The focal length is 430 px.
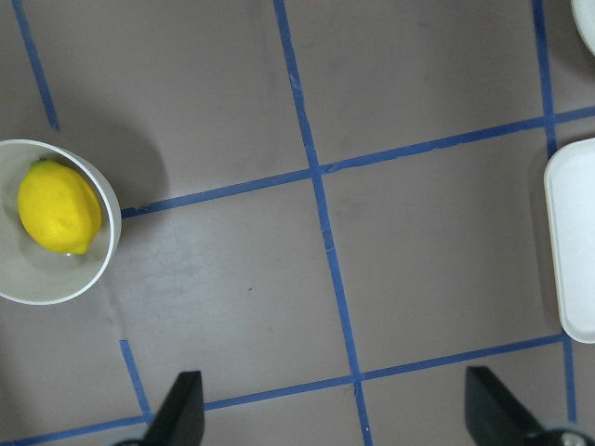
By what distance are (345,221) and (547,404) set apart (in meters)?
0.322

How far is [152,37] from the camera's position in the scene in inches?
16.09

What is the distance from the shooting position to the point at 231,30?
16.04 inches

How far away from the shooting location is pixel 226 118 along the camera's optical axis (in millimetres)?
425

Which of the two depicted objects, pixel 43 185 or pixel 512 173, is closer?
pixel 43 185

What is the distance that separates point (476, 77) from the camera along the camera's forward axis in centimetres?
41.7

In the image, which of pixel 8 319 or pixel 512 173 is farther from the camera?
pixel 8 319

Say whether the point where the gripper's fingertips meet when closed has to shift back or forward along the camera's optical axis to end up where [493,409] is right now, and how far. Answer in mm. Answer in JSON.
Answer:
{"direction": "back", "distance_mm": 35}

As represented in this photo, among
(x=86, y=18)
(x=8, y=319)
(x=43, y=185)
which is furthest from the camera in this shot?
(x=8, y=319)

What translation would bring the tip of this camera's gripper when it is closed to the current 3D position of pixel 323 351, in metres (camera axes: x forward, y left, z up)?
(0.320, -0.011, -0.087)

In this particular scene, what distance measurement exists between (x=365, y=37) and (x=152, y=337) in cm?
38.5

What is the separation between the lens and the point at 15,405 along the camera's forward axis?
496 millimetres

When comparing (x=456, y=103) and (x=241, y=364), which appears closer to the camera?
(x=456, y=103)

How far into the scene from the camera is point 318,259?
17.98 inches

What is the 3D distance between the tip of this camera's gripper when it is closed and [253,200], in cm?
30.1

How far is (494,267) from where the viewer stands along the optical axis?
45.8 centimetres

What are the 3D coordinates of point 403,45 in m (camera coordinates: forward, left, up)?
(0.410, -0.096, 0.167)

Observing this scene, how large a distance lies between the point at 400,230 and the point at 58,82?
37.2 centimetres

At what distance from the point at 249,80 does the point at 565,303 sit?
408 millimetres

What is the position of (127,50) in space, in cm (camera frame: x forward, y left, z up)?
(41.1, 16.8, 16.3)

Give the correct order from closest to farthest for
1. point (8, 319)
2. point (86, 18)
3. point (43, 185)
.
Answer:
1. point (43, 185)
2. point (86, 18)
3. point (8, 319)

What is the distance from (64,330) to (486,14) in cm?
54.5

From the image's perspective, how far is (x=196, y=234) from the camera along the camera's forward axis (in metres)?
0.451

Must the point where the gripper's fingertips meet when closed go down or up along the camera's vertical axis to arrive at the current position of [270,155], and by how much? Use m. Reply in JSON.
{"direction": "up", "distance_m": 0.125}

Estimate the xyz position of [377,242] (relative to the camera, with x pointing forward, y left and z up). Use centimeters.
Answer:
(45.2, -7.9, -2.3)

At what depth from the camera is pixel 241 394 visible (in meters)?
0.491

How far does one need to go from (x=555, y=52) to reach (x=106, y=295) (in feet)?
1.708
